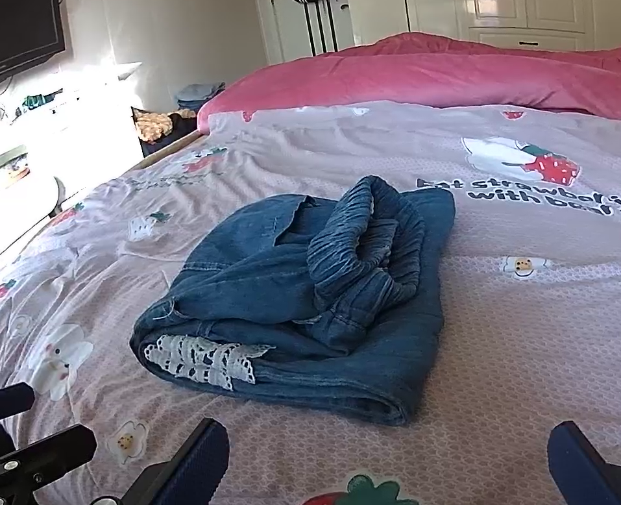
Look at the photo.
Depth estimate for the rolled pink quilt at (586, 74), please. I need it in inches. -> Depth: 23.2 inches.
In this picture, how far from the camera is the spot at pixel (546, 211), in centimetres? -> Estimated at 32.2 centimetres.
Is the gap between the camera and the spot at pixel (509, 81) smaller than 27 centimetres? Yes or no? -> no
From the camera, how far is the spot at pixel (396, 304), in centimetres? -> Roughly 21.8 centimetres from the viewpoint.
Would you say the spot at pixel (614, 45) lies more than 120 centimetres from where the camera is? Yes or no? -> yes
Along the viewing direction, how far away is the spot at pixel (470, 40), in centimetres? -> It's about 231.4 centimetres away.
